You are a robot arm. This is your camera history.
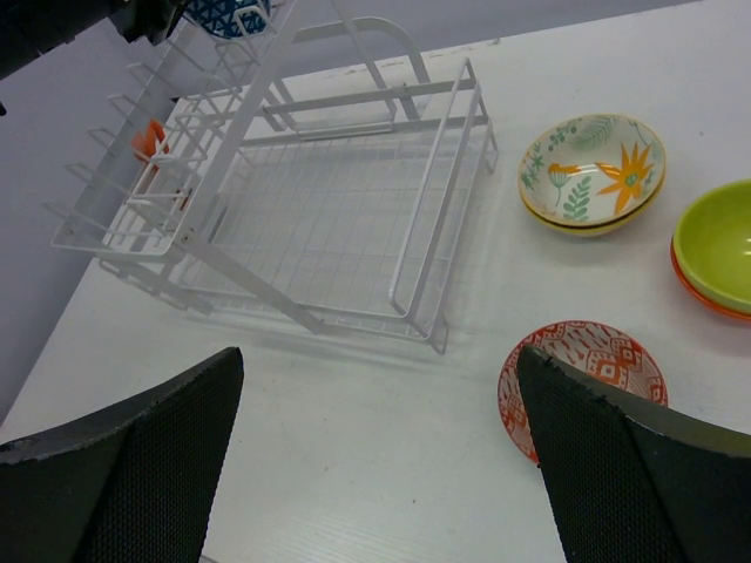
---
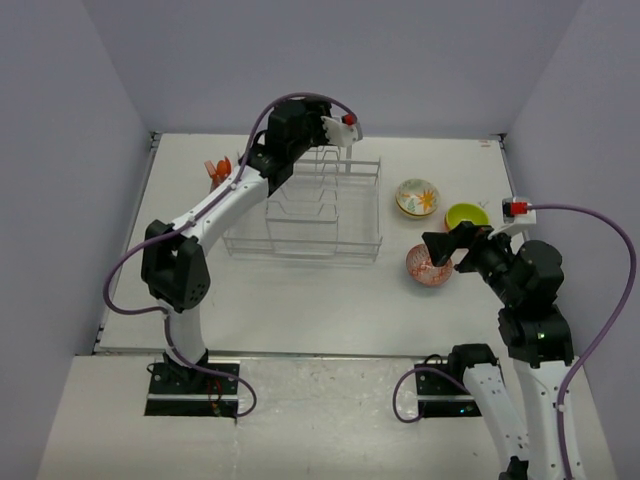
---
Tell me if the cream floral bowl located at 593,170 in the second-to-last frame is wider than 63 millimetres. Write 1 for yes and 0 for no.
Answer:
1
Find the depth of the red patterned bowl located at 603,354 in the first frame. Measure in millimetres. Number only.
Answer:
372
